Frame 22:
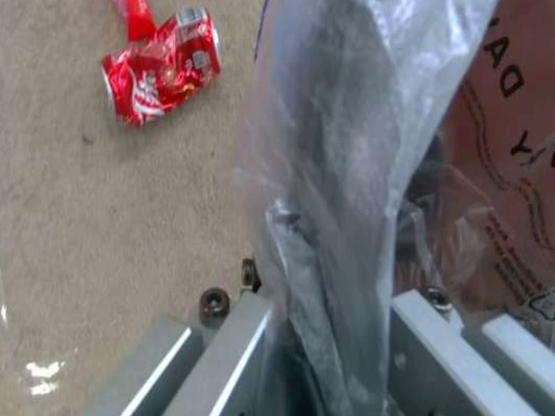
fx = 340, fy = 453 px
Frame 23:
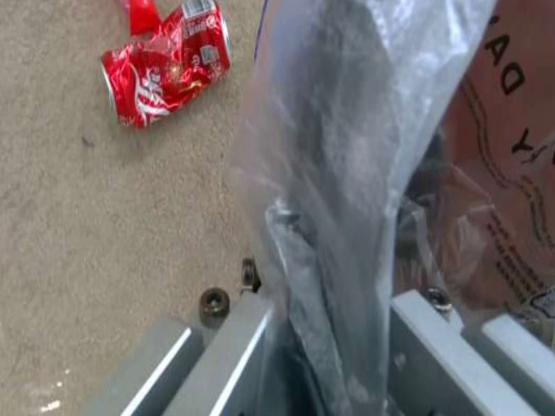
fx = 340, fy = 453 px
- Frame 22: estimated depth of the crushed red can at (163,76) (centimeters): 37.2
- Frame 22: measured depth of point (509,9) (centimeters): 13.8
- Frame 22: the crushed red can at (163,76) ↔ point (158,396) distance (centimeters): 34.7
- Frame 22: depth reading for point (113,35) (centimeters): 37.4
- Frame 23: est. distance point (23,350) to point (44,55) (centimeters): 21.7
